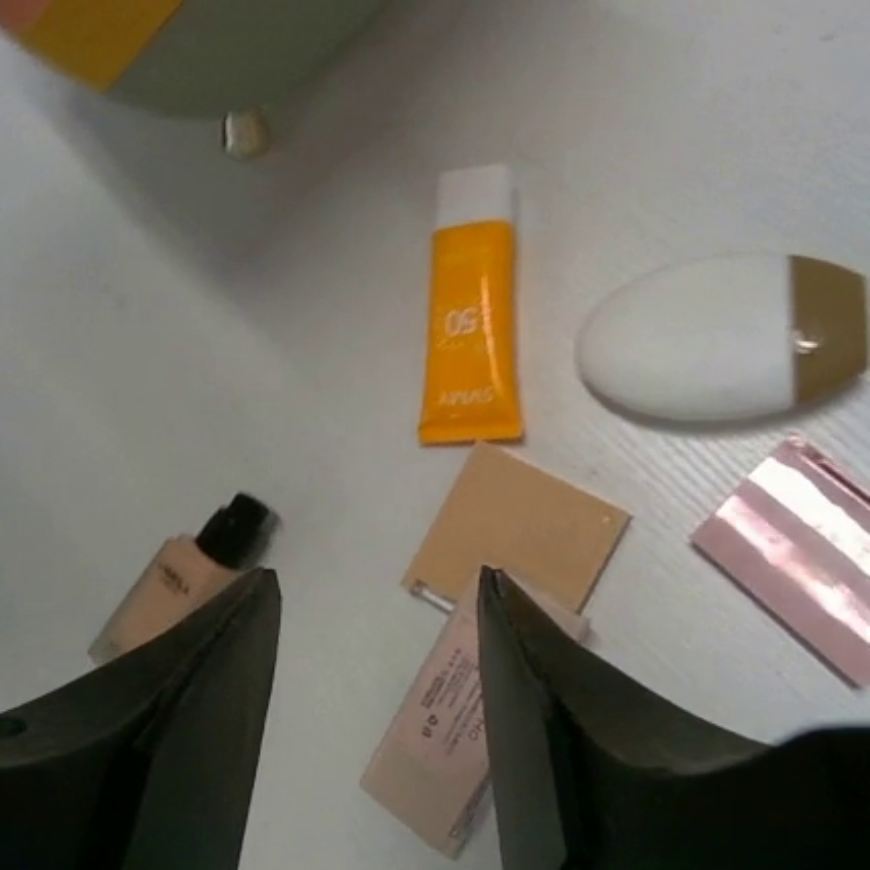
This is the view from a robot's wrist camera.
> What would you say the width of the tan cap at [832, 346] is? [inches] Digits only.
0.9
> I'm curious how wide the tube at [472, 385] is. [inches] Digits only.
1.4
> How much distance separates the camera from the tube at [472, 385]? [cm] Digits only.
32.2
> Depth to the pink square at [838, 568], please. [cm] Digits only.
26.4
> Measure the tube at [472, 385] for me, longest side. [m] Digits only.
0.116
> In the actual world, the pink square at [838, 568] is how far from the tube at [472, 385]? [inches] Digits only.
5.8
